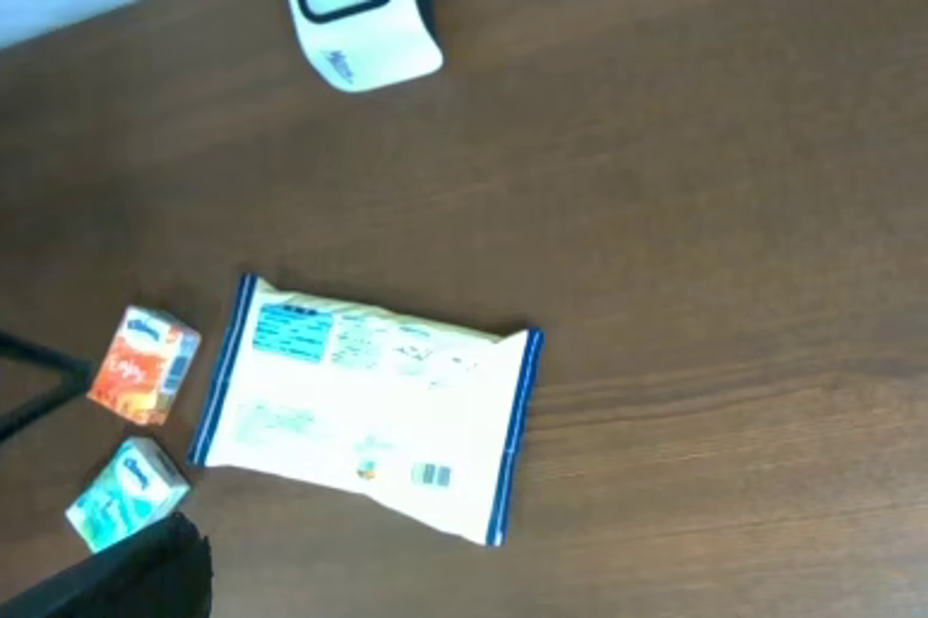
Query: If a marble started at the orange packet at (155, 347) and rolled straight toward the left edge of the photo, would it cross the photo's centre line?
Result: no
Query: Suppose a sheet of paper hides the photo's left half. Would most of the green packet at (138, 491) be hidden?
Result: yes
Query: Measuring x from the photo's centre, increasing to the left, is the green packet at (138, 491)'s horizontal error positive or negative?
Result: positive
